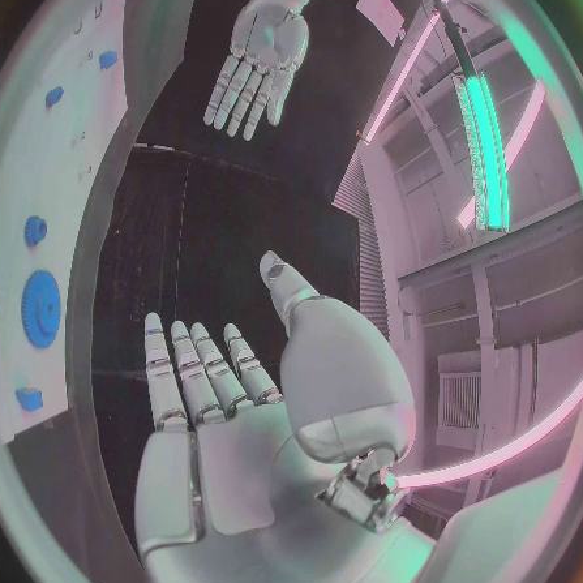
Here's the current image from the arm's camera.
(1) What's farther from the viewpoint: the spot at [391, 134] or the spot at [428, 273]?
Solution: the spot at [391, 134]
(2) What's farther from the viewpoint: the spot at [380, 140] or the spot at [433, 184]?
Solution: the spot at [380, 140]
(3) Tell me the distance between the spot at [380, 140] and the spot at [391, 134]. Report lengths in metres.
Solution: 0.22 meters
(4) Guess how far the spot at [402, 151] is from the lens. Report lengths in metres.
Solution: 2.22 meters
(5) distance the spot at [433, 184] and the spot at [402, 151]
Report lengths in metres.
Solution: 0.66 meters
(6) Tell me if the spot at [411, 146] is nearer to the camera than 5 meters.
Solution: yes
(7) What is the distance between the camera and the spot at [408, 168], in metres?
Solution: 2.27 meters
(8) how far is it the spot at [408, 168] to the spot at [411, 146]
Report lengths in metres.
Solution: 0.31 meters
